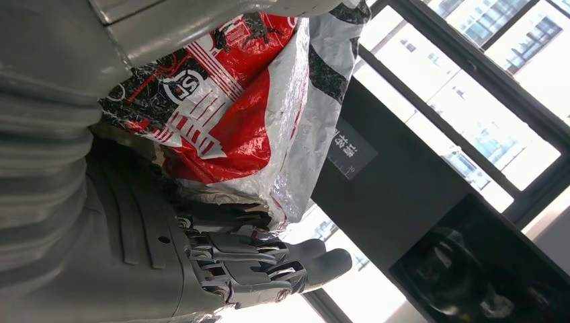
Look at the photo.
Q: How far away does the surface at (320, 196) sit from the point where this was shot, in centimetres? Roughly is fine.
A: 45
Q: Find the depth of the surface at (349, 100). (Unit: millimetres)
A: 453
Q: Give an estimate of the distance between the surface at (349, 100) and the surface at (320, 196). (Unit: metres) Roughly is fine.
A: 0.15
